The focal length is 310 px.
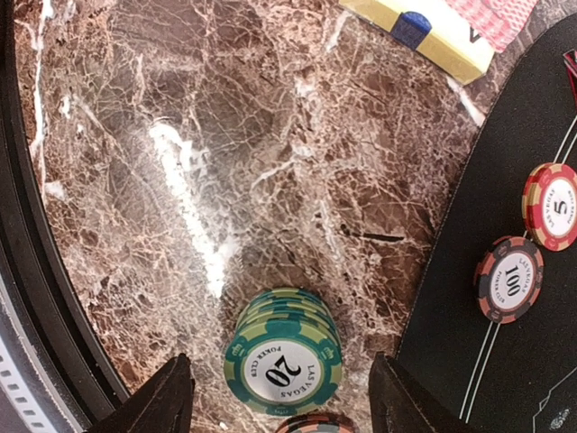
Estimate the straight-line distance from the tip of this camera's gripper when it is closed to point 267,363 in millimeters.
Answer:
6

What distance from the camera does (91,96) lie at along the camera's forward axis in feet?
0.39

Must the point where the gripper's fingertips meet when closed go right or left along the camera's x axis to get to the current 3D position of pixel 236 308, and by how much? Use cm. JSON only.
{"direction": "left", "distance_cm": 1.9}

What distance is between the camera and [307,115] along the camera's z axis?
116 mm

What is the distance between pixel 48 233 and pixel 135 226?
0.06m

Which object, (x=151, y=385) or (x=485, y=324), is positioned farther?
(x=485, y=324)

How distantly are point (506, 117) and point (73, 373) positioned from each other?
0.26m

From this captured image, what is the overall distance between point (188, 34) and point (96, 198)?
84 millimetres

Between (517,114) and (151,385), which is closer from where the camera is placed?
(151,385)

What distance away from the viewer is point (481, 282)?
4.25 inches

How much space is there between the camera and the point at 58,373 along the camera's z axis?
13.3 centimetres

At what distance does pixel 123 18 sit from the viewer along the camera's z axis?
4.54 inches

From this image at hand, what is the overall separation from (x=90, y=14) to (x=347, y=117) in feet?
0.46

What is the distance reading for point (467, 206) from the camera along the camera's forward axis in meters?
0.11

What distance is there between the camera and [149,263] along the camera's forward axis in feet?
0.41

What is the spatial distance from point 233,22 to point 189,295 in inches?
4.67

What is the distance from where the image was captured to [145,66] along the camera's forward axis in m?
0.12

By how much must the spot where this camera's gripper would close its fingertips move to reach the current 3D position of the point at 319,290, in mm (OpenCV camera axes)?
(15, -23, 28)

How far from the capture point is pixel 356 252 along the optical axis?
0.12 m

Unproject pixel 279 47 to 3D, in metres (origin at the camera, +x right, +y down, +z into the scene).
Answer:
(0.000, -0.069, 0.114)

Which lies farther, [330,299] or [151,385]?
[330,299]

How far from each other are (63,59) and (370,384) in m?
0.20

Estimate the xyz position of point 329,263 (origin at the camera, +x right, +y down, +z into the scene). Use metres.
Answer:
(0.019, 0.018, 0.120)

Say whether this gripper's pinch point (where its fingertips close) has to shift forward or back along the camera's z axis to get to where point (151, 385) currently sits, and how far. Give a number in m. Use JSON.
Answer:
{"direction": "back", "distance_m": 0.023}

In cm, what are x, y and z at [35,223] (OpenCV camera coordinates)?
(-12.8, 0.3, 12.6)
